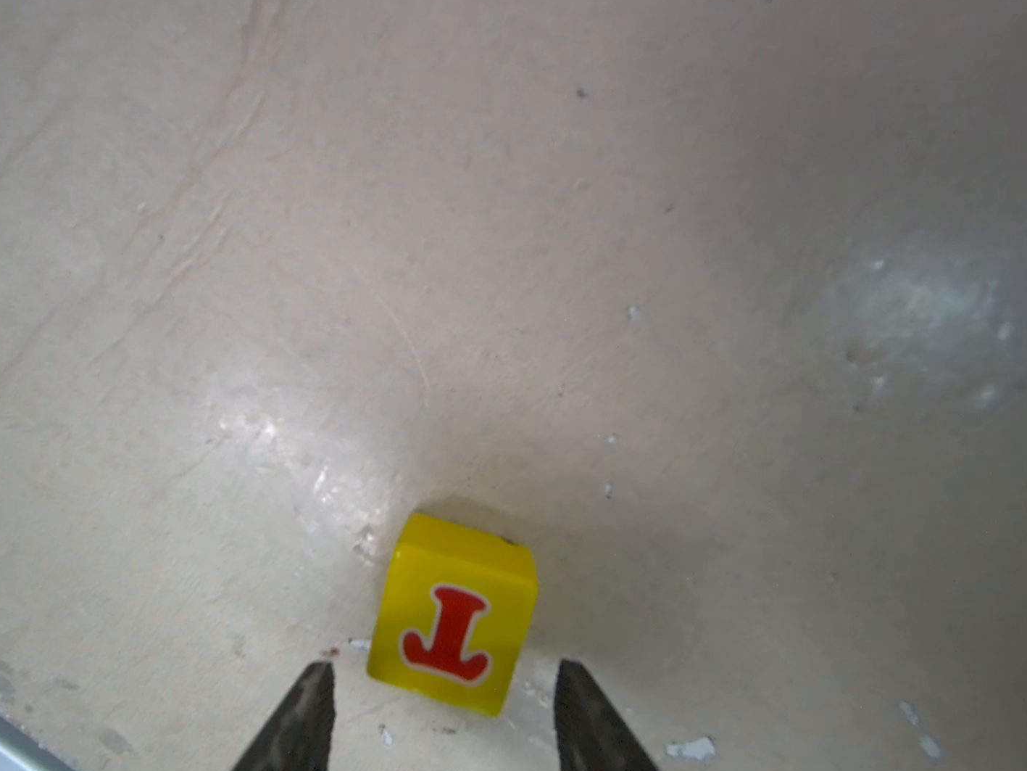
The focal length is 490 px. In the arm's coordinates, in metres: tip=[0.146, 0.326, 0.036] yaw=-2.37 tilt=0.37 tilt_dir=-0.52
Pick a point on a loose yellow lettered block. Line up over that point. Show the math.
Loose yellow lettered block: pixel (455, 616)
Spot straight below the gripper: (443, 680)
Offset right in the picture ≈ 0.003 m
Offset up in the picture ≈ 0.014 m
Picture right, in the arm's axes = (cos(yaw), sin(yaw)) = (cos(-2.37), sin(-2.37)) = (-0.717, -0.697)
Picture up, in the arm's axes = (-sin(yaw), cos(yaw)) = (0.697, -0.717)
Move = offset right · picture right + offset up · picture up = 0.003 · (-0.717, -0.697) + 0.014 · (0.697, -0.717) = (0.008, -0.012) m
Goal = tip + move = (0.146, 0.326) + (0.008, -0.012) = (0.154, 0.314) m
Distance to move = √(0.008² + (-0.012)²) = 0.014 m
Lined up to begin with (within 0.02 m)? 0.014 < 0.02, so yes
